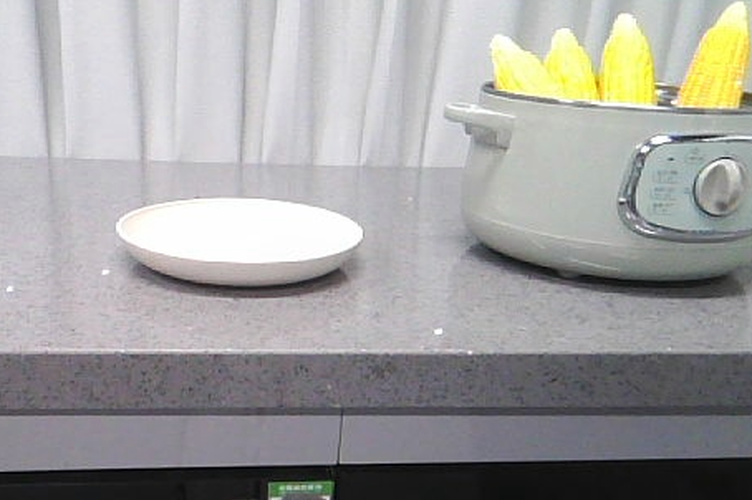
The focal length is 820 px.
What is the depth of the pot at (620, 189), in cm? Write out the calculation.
Physical span ≈ 12.5 cm
Edge pixels: (619, 277), (622, 104)
Span in the image = √((622 - 619)² + (277 - 104)²) = 173 px
Distance = focal length × physical span / span in the image = 820 × 12.5 / 173 = 59.2 cm
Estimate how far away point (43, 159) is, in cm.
106.2
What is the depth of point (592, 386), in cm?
53.0
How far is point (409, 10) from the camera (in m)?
1.046
